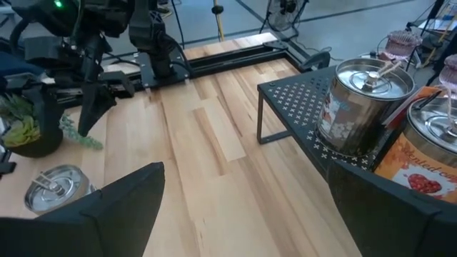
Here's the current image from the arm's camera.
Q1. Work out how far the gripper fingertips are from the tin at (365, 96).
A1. 0.175m

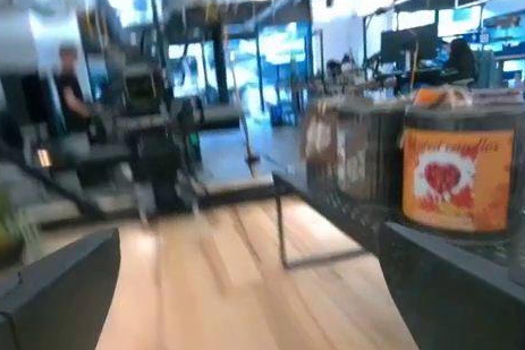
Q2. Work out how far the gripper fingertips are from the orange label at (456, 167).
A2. 0.195m

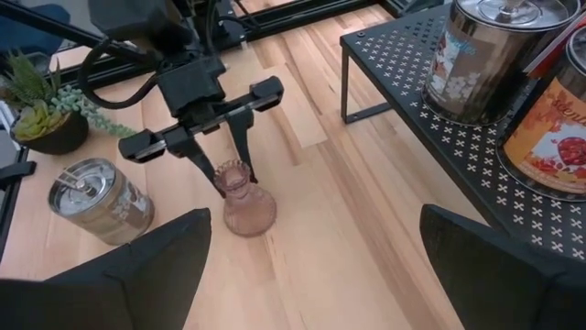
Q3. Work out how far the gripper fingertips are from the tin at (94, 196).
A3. 0.310m

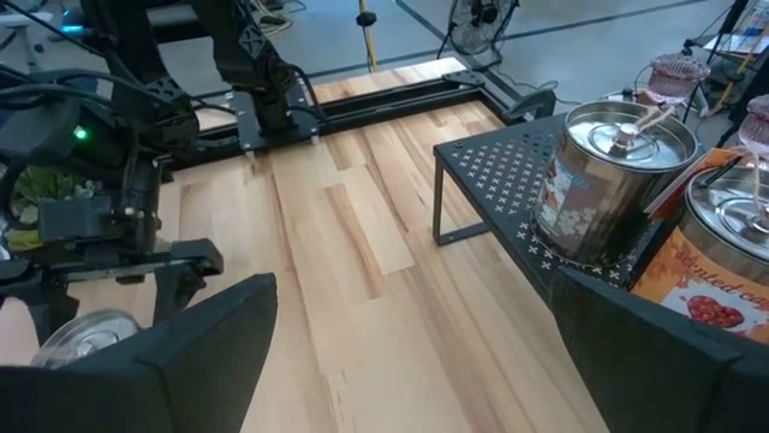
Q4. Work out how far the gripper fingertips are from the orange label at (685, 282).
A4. 0.176m

